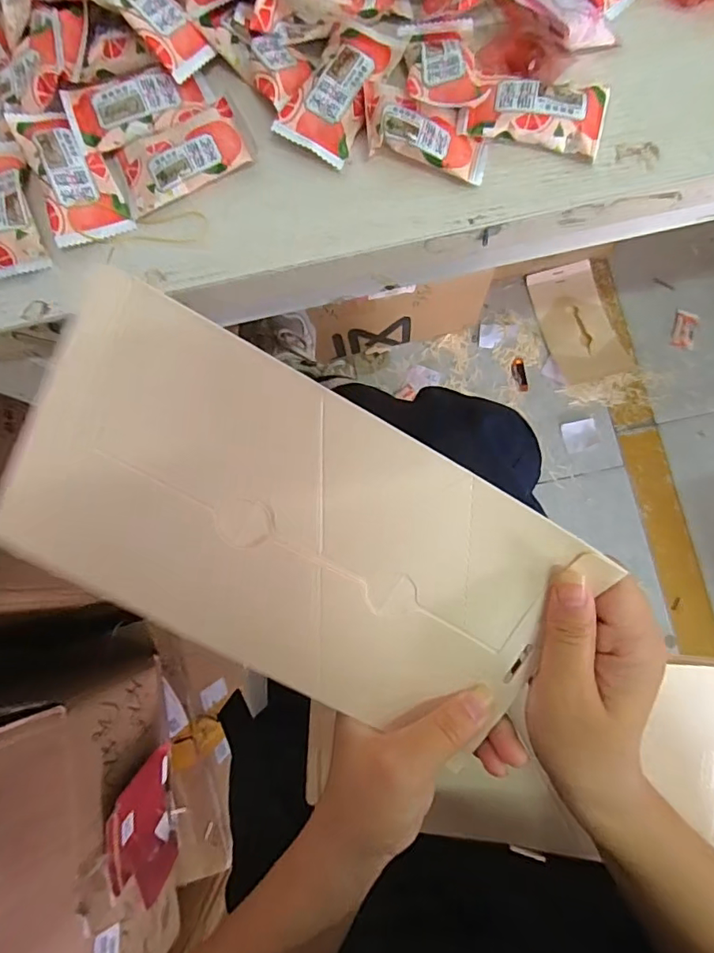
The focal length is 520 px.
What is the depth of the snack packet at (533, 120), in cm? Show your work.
Edges: (459, 111), (600, 140)
True span: about 7.3 cm
Span in pixels = sqrt((600 - 459)^2 + (140 - 111)^2) = 144 px
Depth = focal length * true span / span in pixels = 520 * 7.3 / 144 = 26.4 cm
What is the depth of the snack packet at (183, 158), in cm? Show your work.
Edges: (126, 187), (240, 129)
True span: about 6.6 cm
Span in pixels = sqrt((240 - 126)^2 + (187 - 129)^2) = 128 px
Depth = focal length * true span / span in pixels = 520 * 6.6 / 128 = 26.8 cm
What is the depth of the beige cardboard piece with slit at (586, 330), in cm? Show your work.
Edges: (552, 268), (600, 381)
True span: about 23.7 cm
Span in pixels = sqrt((600 - 552)^2 + (381 - 268)^2) = 123 px
Depth = focal length * true span / span in pixels = 520 * 23.7 / 123 = 100.2 cm
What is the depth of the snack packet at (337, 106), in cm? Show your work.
Edges: (372, 29), (305, 149)
True span: about 7.1 cm
Span in pixels = sqrt((372 - 305)^2 + (149 - 29)^2) = 137 px
Depth = focal length * true span / span in pixels = 520 * 7.1 / 137 = 26.9 cm
